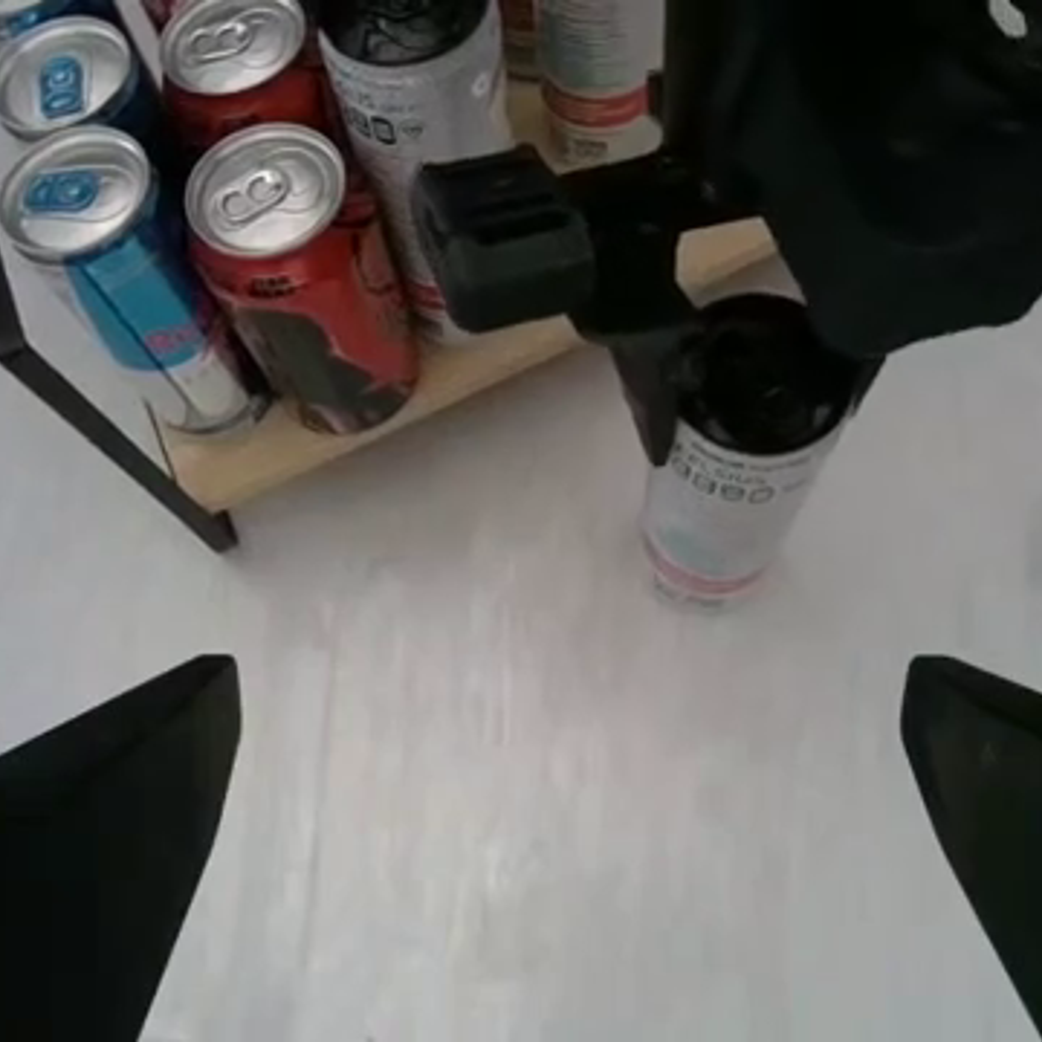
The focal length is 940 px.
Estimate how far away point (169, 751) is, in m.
0.09
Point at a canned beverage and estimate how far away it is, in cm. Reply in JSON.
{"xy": [85, 218], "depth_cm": 29.7}
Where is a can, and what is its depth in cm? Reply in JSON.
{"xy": [290, 256], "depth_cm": 29.9}
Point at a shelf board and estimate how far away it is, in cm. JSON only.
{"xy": [227, 467], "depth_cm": 40.5}
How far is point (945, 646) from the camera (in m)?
0.39
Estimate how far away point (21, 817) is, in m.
0.07
